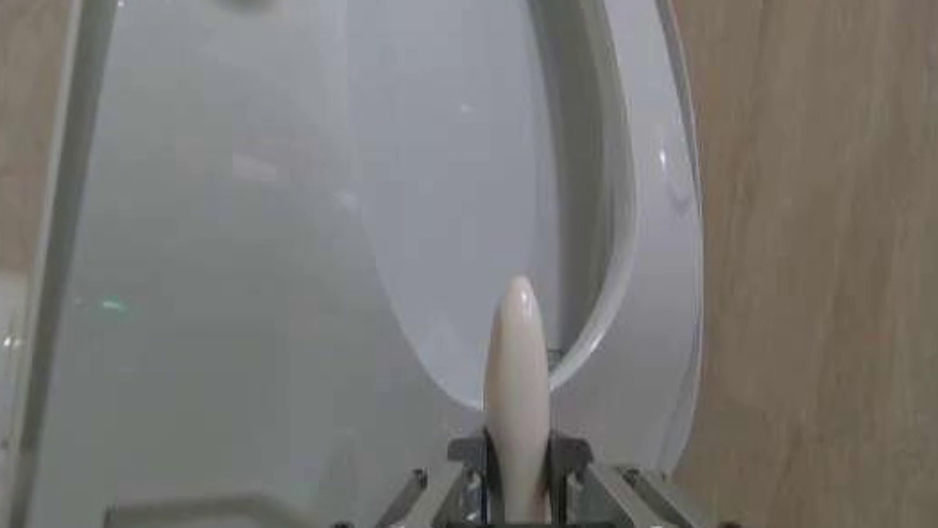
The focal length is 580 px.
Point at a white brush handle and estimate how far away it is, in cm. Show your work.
Position in the image: (516, 387)
Edges: (485, 402), (548, 399)
Span in the image = sqrt((548 - 485)^2 + (402 - 399)^2) = 63 px
Physical span: about 2.0 cm
Distance = focal length * physical span / span in the image = 580 * 2.0 / 63 = 18.4 cm
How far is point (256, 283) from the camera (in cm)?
21.2
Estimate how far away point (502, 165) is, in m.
0.397
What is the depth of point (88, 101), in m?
0.174
